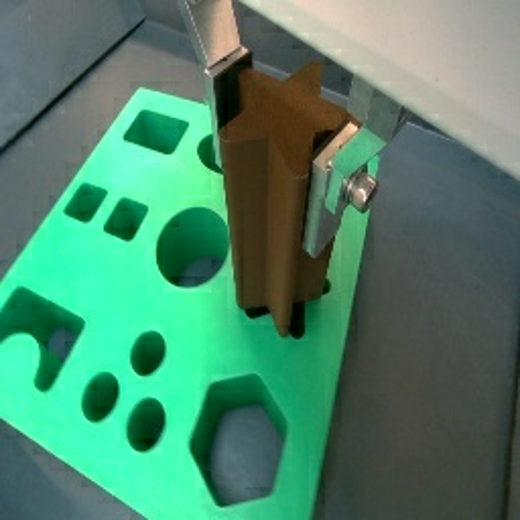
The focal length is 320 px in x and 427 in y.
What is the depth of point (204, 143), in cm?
27.7
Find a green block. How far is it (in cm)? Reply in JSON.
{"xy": [137, 388], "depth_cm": 18.4}
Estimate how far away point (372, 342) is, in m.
0.24
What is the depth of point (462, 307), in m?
0.25
